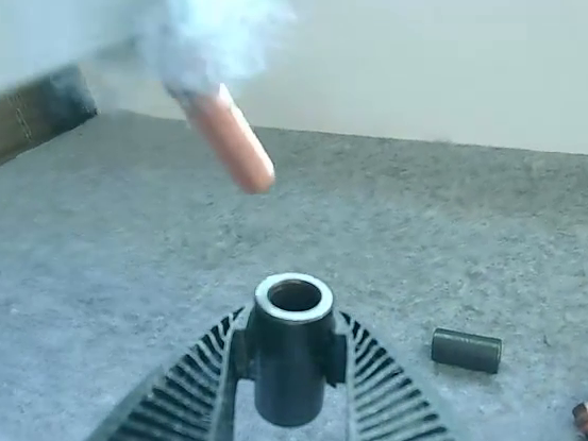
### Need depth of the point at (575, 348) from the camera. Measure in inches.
10 in

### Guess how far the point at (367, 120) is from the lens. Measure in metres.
0.49 m

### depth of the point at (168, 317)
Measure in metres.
0.33 m

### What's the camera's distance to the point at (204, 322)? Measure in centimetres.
32 cm

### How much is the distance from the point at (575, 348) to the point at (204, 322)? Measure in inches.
9 in

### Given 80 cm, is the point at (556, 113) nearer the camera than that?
yes

